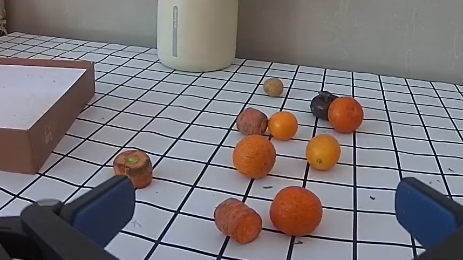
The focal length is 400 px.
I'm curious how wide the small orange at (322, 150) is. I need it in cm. roughly 3.5 cm
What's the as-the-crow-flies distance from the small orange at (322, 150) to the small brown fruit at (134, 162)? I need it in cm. roughly 17.8 cm
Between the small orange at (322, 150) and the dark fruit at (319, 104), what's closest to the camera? the small orange
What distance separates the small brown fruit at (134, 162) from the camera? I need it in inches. roughly 13.5 in
